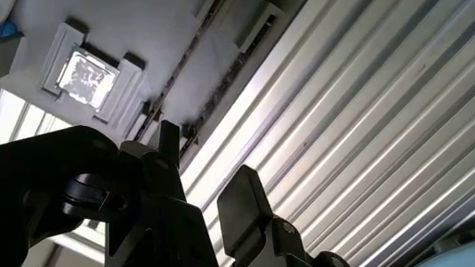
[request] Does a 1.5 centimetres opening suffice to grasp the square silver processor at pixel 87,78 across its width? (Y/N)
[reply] N.
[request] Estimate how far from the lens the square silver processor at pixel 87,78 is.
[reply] Roughly 27.0 centimetres.
